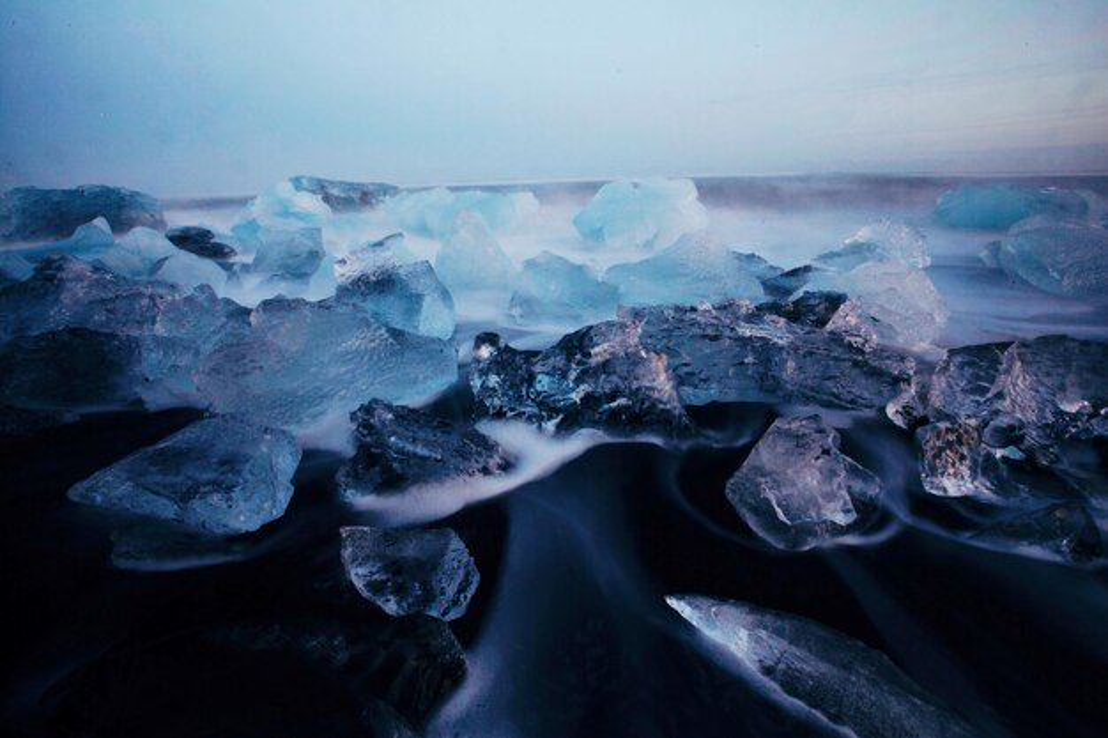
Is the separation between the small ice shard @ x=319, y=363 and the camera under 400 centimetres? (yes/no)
yes
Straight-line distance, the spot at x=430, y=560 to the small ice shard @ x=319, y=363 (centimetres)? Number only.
80.9
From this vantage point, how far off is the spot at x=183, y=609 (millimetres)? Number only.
1036
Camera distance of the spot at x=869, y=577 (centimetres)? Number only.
110.8
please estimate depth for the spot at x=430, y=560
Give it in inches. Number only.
41.6
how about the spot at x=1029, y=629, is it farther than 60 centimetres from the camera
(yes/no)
yes
